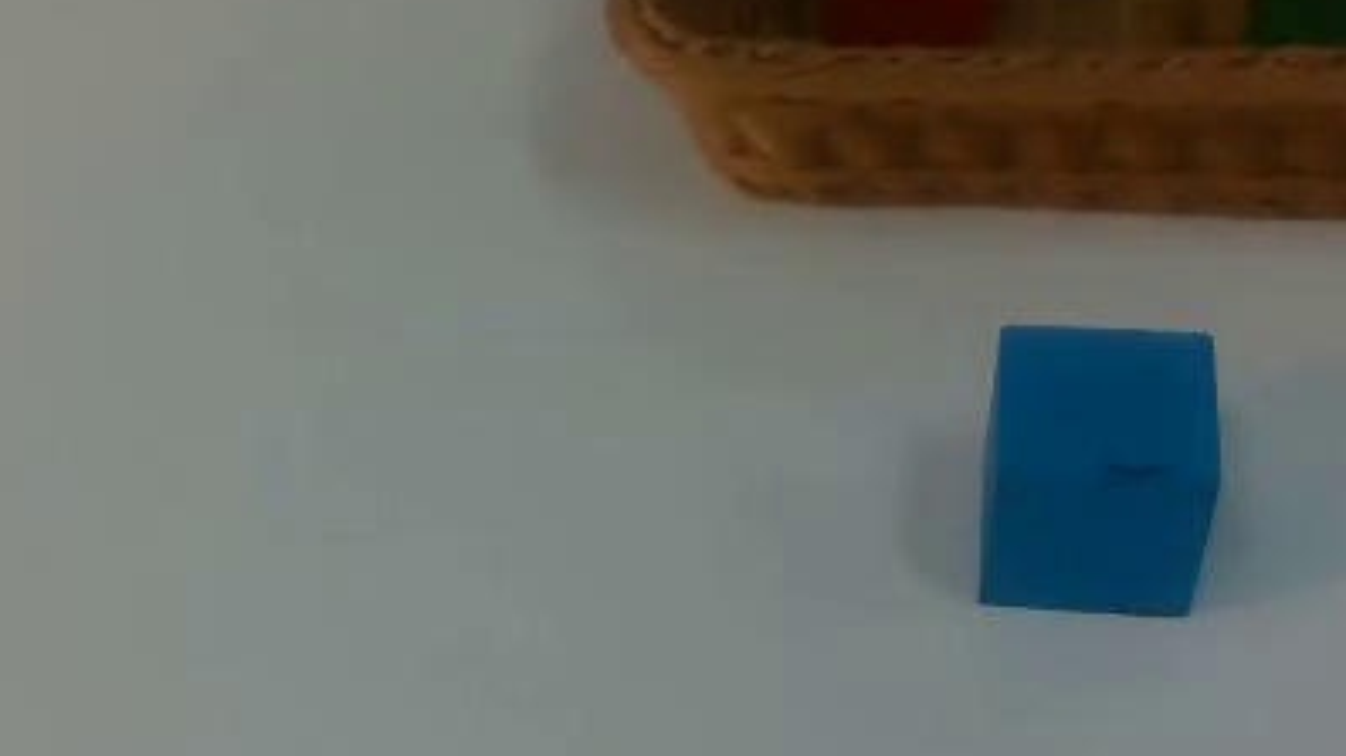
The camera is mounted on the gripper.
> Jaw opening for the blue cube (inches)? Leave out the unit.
2.0
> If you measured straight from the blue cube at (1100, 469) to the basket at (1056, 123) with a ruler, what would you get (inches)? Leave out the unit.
5.2
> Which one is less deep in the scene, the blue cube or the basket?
blue cube
